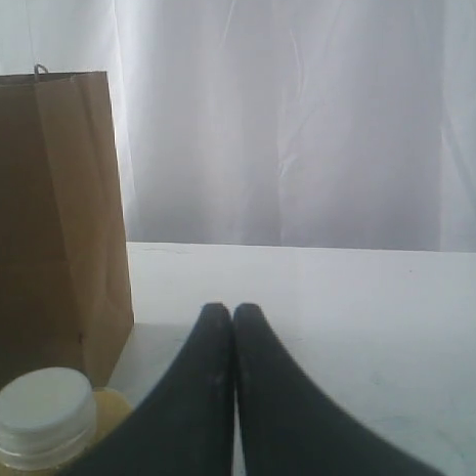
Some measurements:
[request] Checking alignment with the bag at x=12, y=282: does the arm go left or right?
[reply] left
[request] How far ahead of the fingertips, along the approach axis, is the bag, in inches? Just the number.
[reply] 9.6
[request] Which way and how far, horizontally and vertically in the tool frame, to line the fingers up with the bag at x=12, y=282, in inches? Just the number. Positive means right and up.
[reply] (-6.2, -4.4)
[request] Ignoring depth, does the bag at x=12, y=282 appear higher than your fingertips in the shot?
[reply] yes
